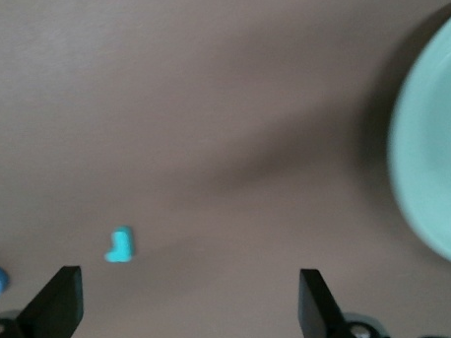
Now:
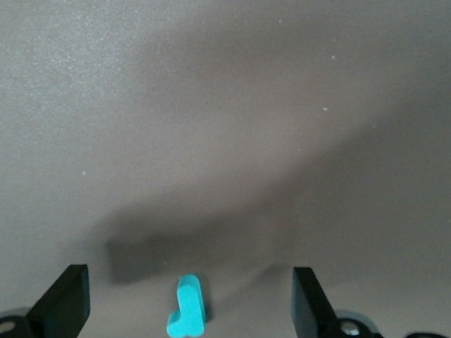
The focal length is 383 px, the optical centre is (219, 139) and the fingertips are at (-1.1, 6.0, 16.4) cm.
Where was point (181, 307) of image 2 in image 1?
[115, 245]
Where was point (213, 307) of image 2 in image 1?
[139, 246]
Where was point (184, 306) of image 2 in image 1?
[117, 244]
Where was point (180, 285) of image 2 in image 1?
[116, 232]
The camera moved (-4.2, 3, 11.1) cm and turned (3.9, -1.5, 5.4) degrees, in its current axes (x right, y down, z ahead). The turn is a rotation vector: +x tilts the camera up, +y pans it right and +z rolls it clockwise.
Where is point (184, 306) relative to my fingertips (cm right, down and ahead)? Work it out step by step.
Match in image 1: (117, 244)
Lens distortion: small
Without the rotation = (117, 244) rotated by (-3.9, 1.5, -5.4) degrees = (137, 281)
Disparity in x = 137 - 184 = -47 px
Pixels from centre = 137 - 219 = -82 px
Depth = (focal length · move right - pixels from centre · move ahead) / disparity = (383 · (-4.2) - (-82) · 11.1) / (-47) = (-1608.6 - (-910.2)) / (-47) = -698.4 / (-47) = 14.9 cm
Right of the camera = (x - centre x) · depth / focal length = (184 - 219) · 14.9 / 383 = -1.4 cm
Down from the camera = (y - centre y) · depth / focal length = (306 - 139) · 14.9 / 383 = 6.5 cm
From the fingertips = (right, down, depth) - fingertips = (-1.4, 6.5, 14.9) - (-1.1, 6.0, 16.4) = (-0.3, 0.5, -1.5) cm
Between the fingers? yes
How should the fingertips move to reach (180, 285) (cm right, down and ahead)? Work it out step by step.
Match in image 1: (116, 232)
Lens distortion: small
Without the rotation = (116, 232) rotated by (-3.9, 1.5, -5.4) degrees = (135, 268)
Disparity in x = 135 - 180 = -45 px
Pixels from centre = 135 - 219 = -84 px
Depth = (focal length · move right - pixels from centre · move ahead) / disparity = (383 · (-4.2) - (-84) · 11.1) / (-45) = (-1608.6 - (-932.4)) / (-45) = -676.2 / (-45) = 15.0 cm
Right of the camera = (x - centre x) · depth / focal length = (180 - 219) · 15.0 / 383 = -1.5 cm
Down from the camera = (y - centre y) · depth / focal length = (285 - 139) · 15.0 / 383 = 5.7 cm
From the fingertips = (right, down, depth) - fingertips = (-1.5, 5.7, 15.0) - (-1.1, 6.0, 16.4) = (-0.4, -0.3, -1.4) cm
Between the fingers? yes
